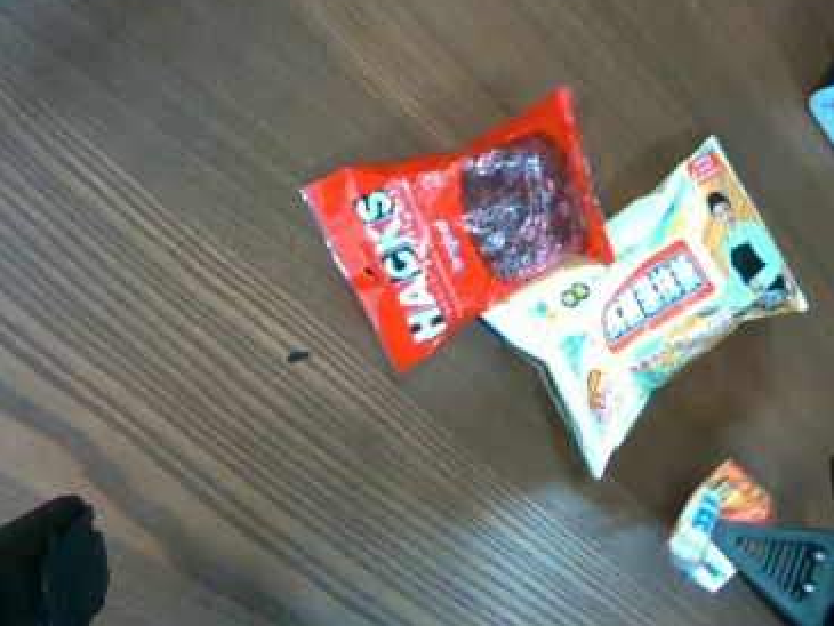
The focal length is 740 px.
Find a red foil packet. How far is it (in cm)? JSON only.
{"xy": [455, 225], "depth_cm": 41.0}
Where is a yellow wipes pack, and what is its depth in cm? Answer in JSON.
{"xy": [613, 325], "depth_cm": 47.0}
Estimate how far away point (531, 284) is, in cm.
44.2
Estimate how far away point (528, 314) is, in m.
0.443
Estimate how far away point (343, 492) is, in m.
0.430
